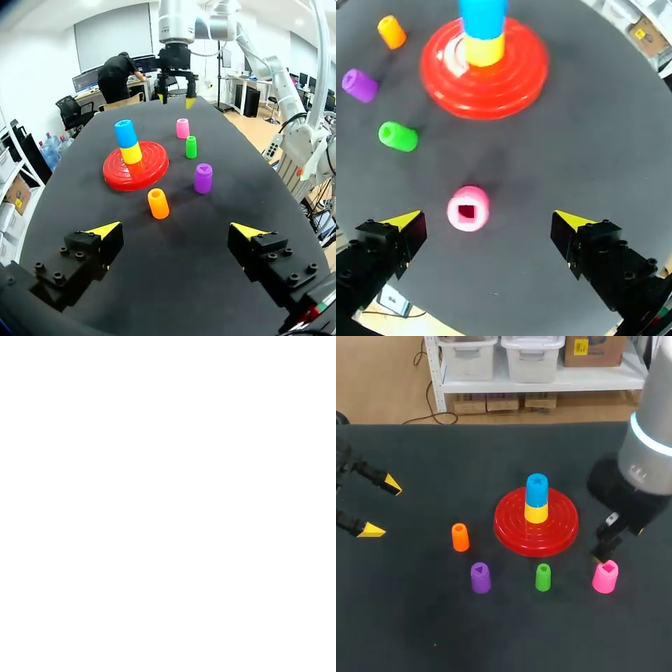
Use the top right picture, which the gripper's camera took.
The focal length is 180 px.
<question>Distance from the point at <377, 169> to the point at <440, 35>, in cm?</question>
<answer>20 centimetres</answer>
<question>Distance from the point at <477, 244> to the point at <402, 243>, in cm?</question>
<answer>14 centimetres</answer>
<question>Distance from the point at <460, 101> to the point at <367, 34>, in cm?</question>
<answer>28 centimetres</answer>
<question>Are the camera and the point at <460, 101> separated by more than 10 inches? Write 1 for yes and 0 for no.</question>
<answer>0</answer>
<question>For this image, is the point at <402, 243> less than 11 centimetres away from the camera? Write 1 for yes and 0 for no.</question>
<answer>1</answer>
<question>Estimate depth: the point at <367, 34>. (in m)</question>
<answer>0.19 metres</answer>
